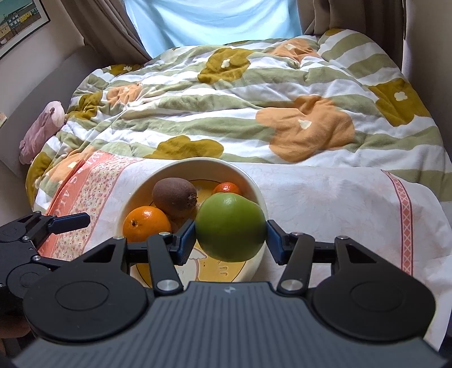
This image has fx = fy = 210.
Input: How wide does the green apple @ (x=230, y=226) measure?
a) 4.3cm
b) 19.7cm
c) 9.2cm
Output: a)
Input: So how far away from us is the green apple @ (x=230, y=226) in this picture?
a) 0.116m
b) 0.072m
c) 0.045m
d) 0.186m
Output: a)
